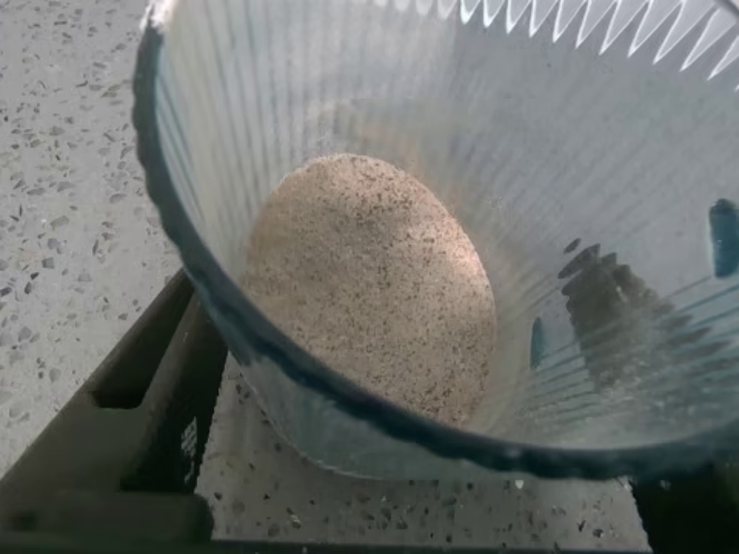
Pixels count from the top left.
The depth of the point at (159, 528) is 2.4 in.
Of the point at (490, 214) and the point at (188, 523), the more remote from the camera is the point at (490, 214).
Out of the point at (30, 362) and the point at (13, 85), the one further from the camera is the point at (13, 85).
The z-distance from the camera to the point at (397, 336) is 6.1 in.
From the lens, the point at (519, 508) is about 5.6 in away.
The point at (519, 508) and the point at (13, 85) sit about 8.6 in from each other.
